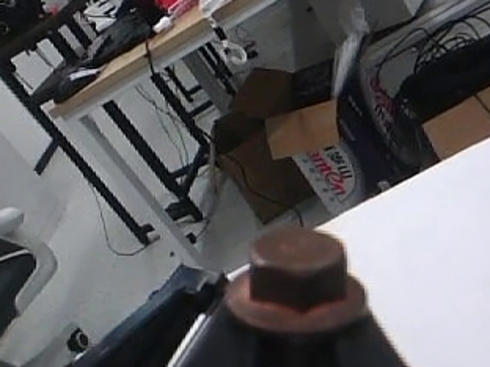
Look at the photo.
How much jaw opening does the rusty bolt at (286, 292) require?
2 cm
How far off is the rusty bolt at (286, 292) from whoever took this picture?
11 cm
